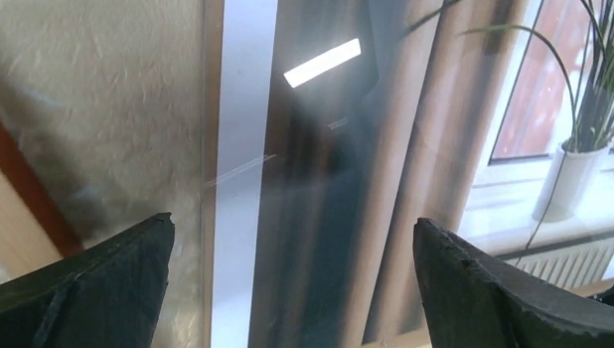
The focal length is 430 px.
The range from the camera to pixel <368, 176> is 18.1 cm.
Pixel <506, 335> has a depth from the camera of 8.0 cm.
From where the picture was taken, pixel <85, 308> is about 9.1 cm away.
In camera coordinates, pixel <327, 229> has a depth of 18.8 cm.
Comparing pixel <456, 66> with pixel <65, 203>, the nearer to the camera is pixel <65, 203>.
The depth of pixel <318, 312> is 21.4 cm.
